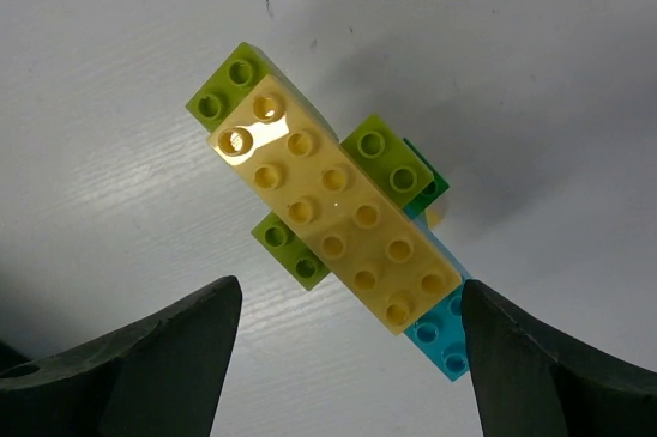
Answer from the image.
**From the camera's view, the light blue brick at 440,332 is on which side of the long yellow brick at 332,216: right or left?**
right

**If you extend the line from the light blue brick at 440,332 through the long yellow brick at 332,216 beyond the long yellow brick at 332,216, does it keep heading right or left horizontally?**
left

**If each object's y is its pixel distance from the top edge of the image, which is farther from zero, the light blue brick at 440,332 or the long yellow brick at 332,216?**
the light blue brick

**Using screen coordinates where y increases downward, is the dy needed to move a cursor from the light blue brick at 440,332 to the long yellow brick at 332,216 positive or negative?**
negative

